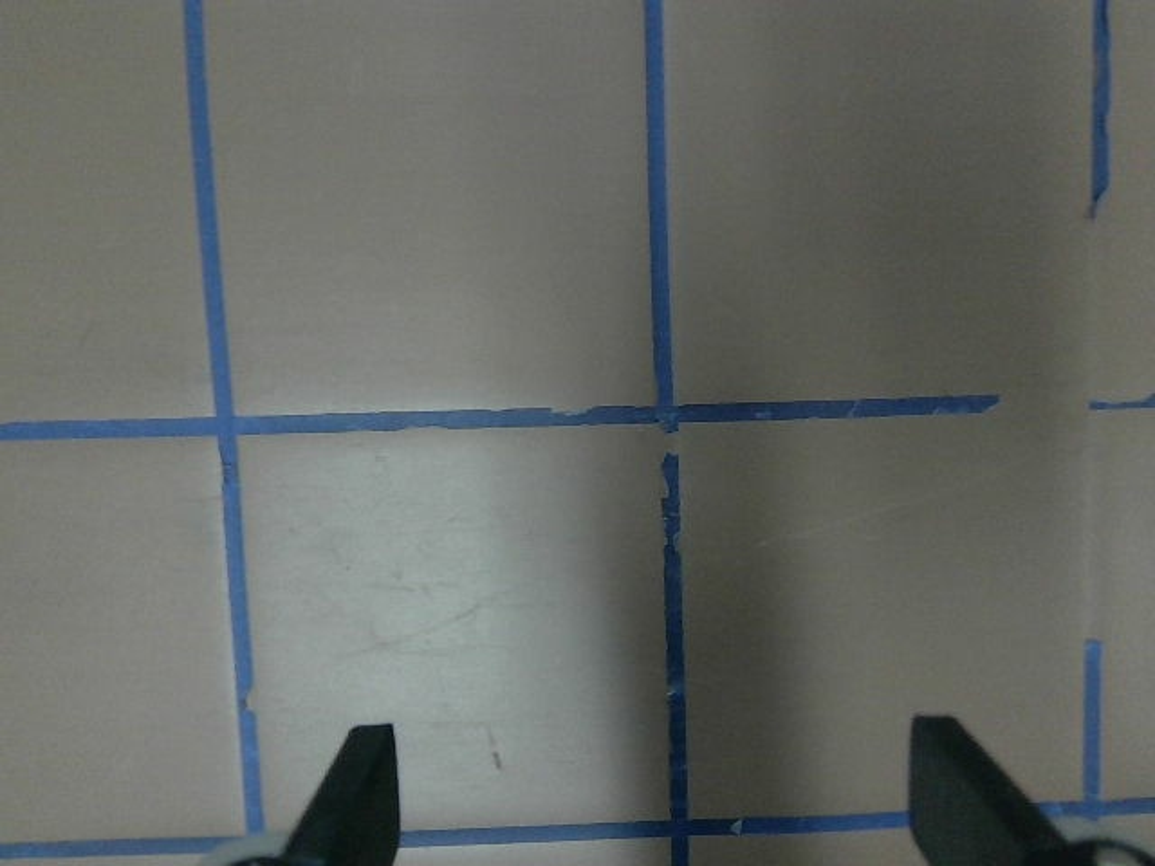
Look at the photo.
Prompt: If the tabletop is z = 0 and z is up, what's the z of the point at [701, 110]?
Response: Its height is 0 millimetres.

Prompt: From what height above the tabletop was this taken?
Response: The camera is at 454 millimetres.

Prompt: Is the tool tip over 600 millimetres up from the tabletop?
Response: Nope

